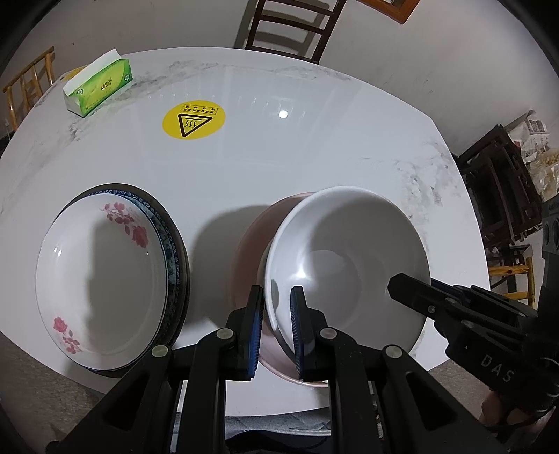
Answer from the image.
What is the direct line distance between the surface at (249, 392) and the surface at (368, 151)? about 398 millimetres
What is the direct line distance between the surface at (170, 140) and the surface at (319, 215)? about 240 millimetres
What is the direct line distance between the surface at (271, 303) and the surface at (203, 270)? about 135 millimetres
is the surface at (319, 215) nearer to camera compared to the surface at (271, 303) no
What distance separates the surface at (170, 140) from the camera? about 248 millimetres
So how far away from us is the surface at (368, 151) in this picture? about 338 millimetres
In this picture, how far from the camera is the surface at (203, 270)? about 208 millimetres
